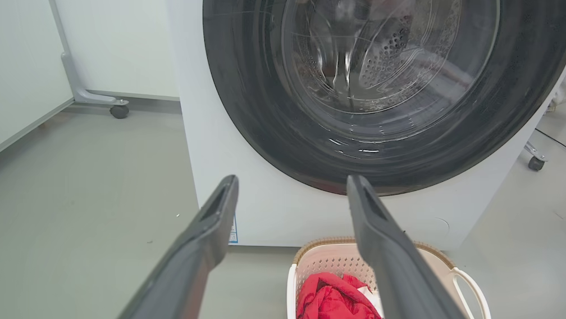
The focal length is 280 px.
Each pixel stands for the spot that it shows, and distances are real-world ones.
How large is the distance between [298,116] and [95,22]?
3.502 ft

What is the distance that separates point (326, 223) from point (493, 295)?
411 millimetres

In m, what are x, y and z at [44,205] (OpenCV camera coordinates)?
(-0.617, 0.117, 0.694)

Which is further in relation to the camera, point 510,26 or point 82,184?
point 82,184

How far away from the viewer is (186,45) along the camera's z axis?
0.370m

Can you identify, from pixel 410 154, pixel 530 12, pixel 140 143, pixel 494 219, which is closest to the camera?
pixel 530 12

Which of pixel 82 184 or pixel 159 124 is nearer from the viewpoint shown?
pixel 82 184

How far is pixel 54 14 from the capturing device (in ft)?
3.315

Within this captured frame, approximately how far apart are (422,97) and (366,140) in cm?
11.6

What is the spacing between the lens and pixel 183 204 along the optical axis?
2.424 feet

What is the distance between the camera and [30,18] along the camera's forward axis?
0.905 meters

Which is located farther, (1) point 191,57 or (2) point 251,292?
(2) point 251,292

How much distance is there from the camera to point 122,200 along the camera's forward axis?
0.733 metres

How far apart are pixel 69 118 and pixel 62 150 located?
257 mm

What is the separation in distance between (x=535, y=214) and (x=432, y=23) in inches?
30.63

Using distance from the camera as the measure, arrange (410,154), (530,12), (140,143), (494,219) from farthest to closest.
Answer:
(140,143)
(494,219)
(410,154)
(530,12)

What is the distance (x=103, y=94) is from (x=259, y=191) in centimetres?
108.5

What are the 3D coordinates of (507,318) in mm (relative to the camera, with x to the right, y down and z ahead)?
(469, 331, 513)

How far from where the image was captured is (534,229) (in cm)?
73.1

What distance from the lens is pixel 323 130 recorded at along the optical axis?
1.444 feet

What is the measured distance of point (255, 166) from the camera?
0.481m

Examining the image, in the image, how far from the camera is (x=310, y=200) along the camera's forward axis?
52.5 centimetres

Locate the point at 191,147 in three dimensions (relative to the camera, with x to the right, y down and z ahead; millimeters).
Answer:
(-152, -21, 465)
